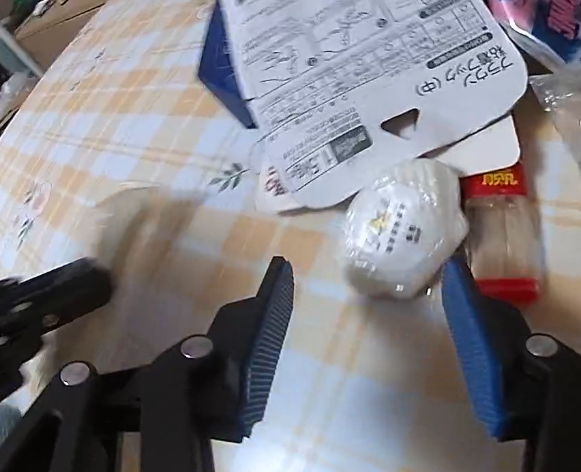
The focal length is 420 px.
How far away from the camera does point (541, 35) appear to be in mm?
123

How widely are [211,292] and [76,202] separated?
162mm

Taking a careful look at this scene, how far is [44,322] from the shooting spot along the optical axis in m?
0.160

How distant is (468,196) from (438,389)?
66 mm

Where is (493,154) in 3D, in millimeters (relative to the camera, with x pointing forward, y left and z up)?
(132, -70, 27)

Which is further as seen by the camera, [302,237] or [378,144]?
[302,237]

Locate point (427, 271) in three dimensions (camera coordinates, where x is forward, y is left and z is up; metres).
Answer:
(0.133, -0.045, -0.012)

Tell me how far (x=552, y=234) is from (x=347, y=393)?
0.090 metres

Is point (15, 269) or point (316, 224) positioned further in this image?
point (15, 269)

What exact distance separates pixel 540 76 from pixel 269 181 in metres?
0.128

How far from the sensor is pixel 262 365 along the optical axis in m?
0.089

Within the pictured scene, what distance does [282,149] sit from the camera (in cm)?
16.7

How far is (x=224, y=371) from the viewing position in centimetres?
8.3

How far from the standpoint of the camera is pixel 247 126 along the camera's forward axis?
0.221 metres

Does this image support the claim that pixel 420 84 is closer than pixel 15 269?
Yes

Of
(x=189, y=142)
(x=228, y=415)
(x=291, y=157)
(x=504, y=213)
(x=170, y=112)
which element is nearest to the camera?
(x=228, y=415)

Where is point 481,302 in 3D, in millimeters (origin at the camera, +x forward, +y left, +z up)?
(93, -45, -17)

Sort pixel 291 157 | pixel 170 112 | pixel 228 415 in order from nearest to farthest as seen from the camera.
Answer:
pixel 228 415 → pixel 291 157 → pixel 170 112

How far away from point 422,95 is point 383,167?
3.2 centimetres

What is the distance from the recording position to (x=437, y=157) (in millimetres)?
140

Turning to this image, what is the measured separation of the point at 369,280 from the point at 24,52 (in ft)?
5.951

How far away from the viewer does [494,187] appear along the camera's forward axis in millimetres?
131

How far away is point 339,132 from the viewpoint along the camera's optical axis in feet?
0.509
